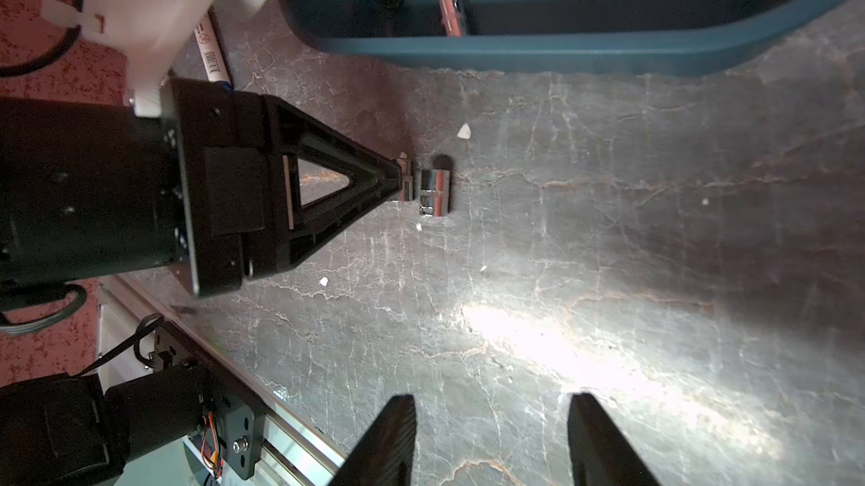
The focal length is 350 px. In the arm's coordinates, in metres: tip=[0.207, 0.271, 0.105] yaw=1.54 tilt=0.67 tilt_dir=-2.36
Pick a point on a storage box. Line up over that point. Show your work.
Storage box: at (533, 55)
Going straight down, the gripper lands at: (581, 322)
Gap right in the picture ≈ 0.001 m
Gap up in the picture ≈ 0.100 m
Picture right, in the arm's axes = (cos(yaw), sin(yaw)) = (cos(1.54), sin(1.54)) = (0.031, 1.000)
Picture up, in the arm's axes = (-sin(yaw), cos(yaw)) = (-1.000, 0.031)
Move = gap right · picture right + gap up · picture up = 0.001 · (0.031, 1.000) + 0.100 · (-1.000, 0.031) = (-0.100, 0.004) m
New position = tip + move = (0.207, 0.271) + (-0.100, 0.004) = (0.107, 0.275) m
Distance to move = √((-0.100)² + 0.004²) = 0.100 m
Lined up before moving (within 0.02 m)? 0.100 ≥ 0.02, so no
